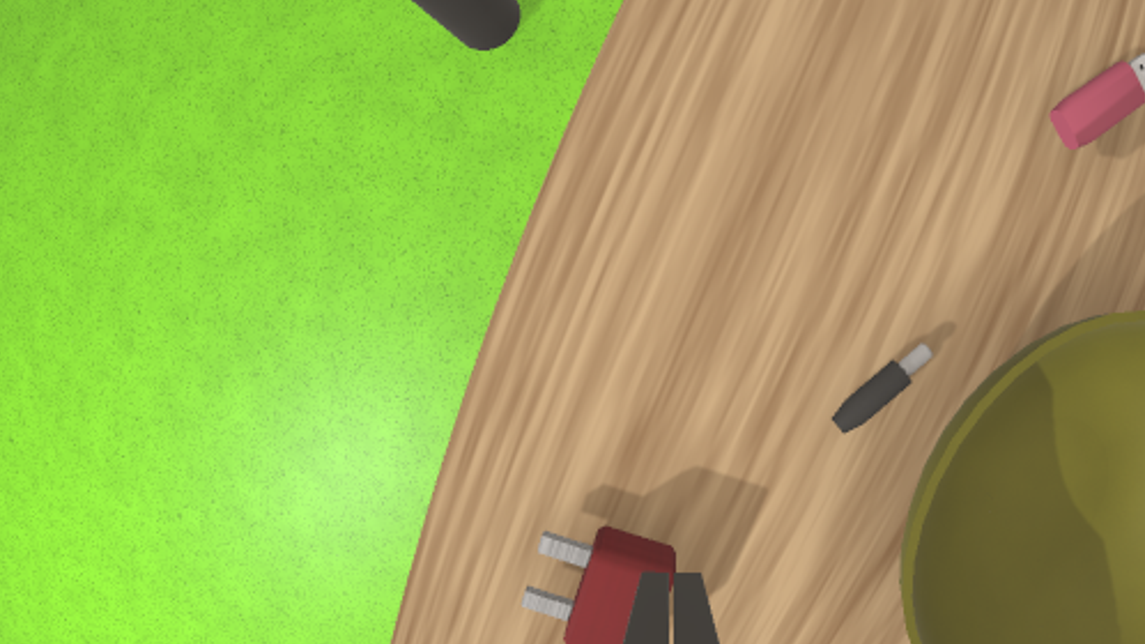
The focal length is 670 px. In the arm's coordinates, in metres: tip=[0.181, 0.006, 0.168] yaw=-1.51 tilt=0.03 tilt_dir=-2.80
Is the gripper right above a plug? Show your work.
Plug: at (601, 585)
Going straight down, the gripper lands at: (668, 442)
Offset right in the image: about -0.020 m
Offset up in the image: about -0.040 m
Image right, in the arm's axes = (cos(yaw), sin(yaw)) = (cos(-1.51), sin(-1.51)) = (0.061, -0.998)
Image up, in the arm's axes = (-sin(yaw), cos(yaw)) = (0.998, 0.061)
Move = offset right * image right + offset up * image up = -0.020 * (0.061, -0.998) + (-0.040) * (0.998, 0.061) = (-0.041, 0.018) m
Goal = tip + move = (0.181, 0.006) + (-0.041, 0.018) = (0.140, 0.024) m
Length of the move = sqrt((-0.041)^2 + 0.018^2) = 0.045 m
Lined up (within 0.02 m)? 0.045 >= 0.02, so no
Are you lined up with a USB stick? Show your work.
USB stick: at (1104, 102)
Going straight down, the gripper lands at: (668, 442)
Offset right in the image: about 0.141 m
Offset up in the image: about 0.116 m
Image right, in the arm's axes = (cos(yaw), sin(yaw)) = (cos(-1.51), sin(-1.51)) = (0.061, -0.998)
Image up, in the arm's axes = (-sin(yaw), cos(yaw)) = (0.998, 0.061)
Move = offset right * image right + offset up * image up = 0.141 * (0.061, -0.998) + 0.116 * (0.998, 0.061) = (0.124, -0.134) m
Goal = tip + move = (0.181, 0.006) + (0.124, -0.134) = (0.305, -0.128) m
Length of the move = sqrt(0.124^2 + (-0.134)^2) = 0.183 m
Lined up (within 0.02 m)? 0.183 >= 0.02, so no
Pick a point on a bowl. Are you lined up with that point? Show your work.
Bowl: at (1077, 514)
Going straight down, the gripper lands at: (668, 442)
Offset right in the image: about 0.150 m
Offset up in the image: about -0.030 m
Image right, in the arm's axes = (cos(yaw), sin(yaw)) = (cos(-1.51), sin(-1.51)) = (0.061, -0.998)
Image up, in the arm's axes = (-sin(yaw), cos(yaw)) = (0.998, 0.061)
Move = offset right * image right + offset up * image up = 0.150 * (0.061, -0.998) + (-0.030) * (0.998, 0.061) = (-0.021, -0.152) m
Goal = tip + move = (0.181, 0.006) + (-0.021, -0.152) = (0.160, -0.146) m
Length of the move = sqrt((-0.021)^2 + (-0.152)^2) = 0.153 m
Lined up (within 0.02 m)? 0.153 >= 0.02, so no
